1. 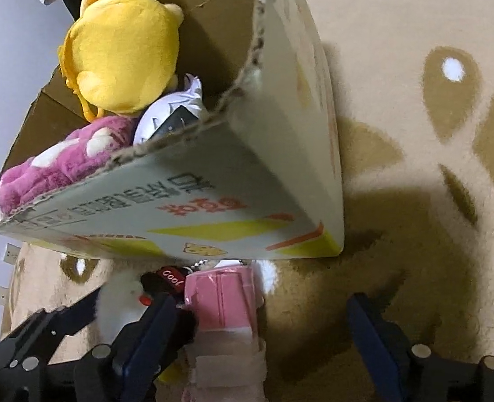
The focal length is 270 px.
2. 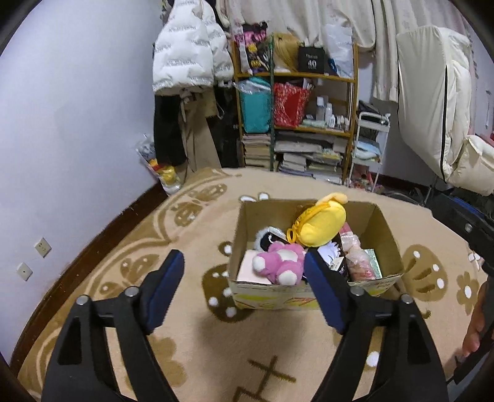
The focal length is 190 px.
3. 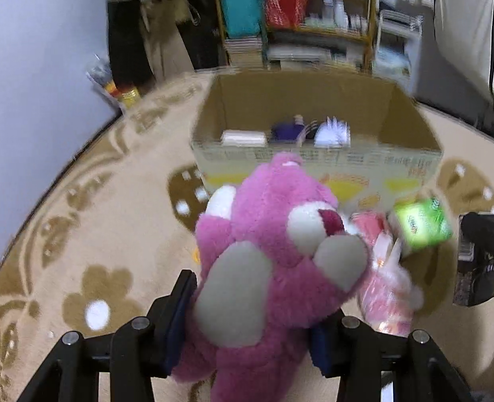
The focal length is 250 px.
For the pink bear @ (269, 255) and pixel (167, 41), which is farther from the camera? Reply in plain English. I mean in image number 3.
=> That's pixel (167, 41).
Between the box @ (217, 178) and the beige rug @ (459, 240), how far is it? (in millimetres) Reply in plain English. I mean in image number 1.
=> Just about 118 mm.
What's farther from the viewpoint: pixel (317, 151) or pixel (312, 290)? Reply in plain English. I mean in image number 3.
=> Pixel (317, 151) is further.
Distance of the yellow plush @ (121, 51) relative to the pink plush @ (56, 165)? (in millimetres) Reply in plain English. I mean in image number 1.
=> I get 79 mm.
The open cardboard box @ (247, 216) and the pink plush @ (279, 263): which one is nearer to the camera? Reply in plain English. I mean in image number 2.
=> The pink plush is closer to the camera.
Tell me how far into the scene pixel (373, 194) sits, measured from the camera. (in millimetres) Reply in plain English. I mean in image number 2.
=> 487 mm from the camera.
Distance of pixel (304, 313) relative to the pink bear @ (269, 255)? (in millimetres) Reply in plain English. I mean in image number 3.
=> ~23 mm
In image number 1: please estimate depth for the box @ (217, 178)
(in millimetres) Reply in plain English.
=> About 56 mm from the camera.
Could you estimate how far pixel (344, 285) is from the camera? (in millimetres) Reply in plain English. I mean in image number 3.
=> Close to 69 mm.
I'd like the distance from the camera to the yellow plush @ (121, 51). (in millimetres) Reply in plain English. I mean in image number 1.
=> The yellow plush @ (121, 51) sits about 129 mm away.
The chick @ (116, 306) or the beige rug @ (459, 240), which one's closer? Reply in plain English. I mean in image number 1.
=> Pretty sure it's the beige rug.
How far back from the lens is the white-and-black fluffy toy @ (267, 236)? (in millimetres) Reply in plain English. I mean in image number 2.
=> Maybe 306 mm.
